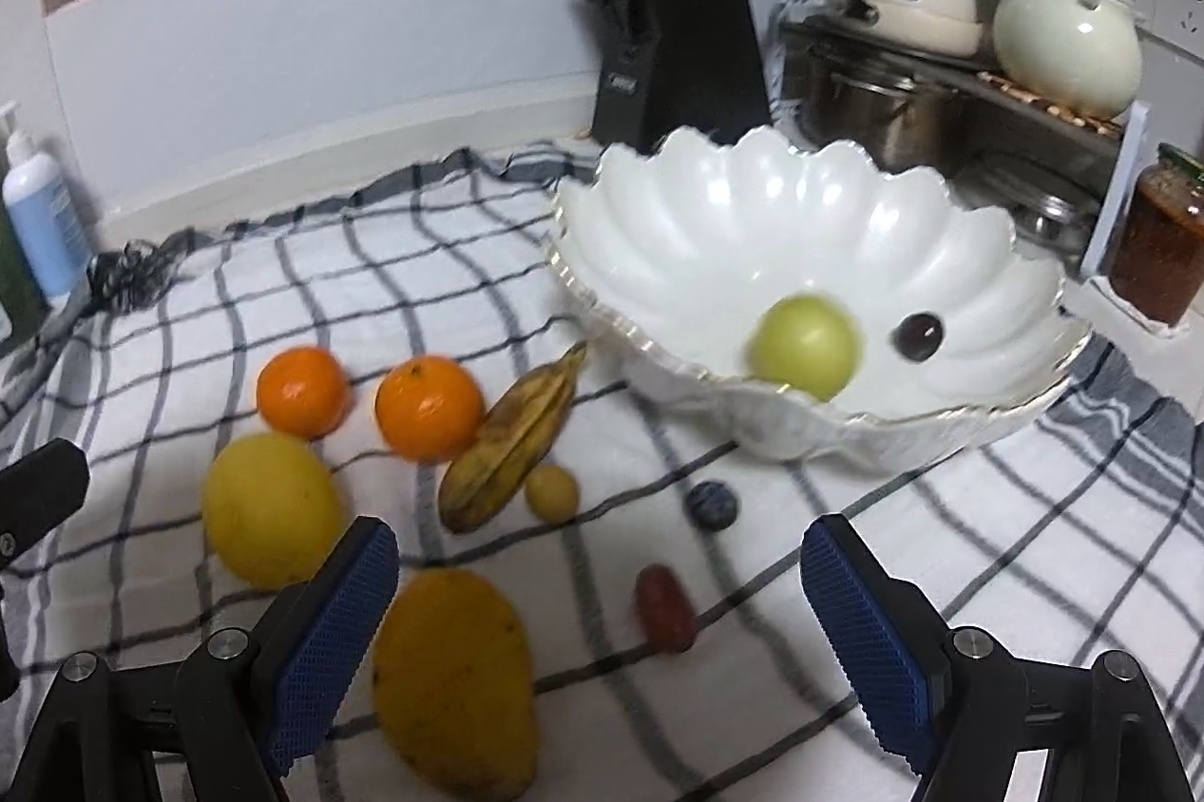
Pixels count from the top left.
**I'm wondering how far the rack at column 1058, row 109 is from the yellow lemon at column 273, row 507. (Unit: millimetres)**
588

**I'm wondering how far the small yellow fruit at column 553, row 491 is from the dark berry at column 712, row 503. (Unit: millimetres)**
60

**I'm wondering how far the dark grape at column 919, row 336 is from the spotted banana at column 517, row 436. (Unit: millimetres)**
211

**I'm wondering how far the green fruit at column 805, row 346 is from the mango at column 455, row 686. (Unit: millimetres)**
178

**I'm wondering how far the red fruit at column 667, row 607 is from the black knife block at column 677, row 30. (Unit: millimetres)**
443

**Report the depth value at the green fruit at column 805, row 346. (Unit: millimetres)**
227

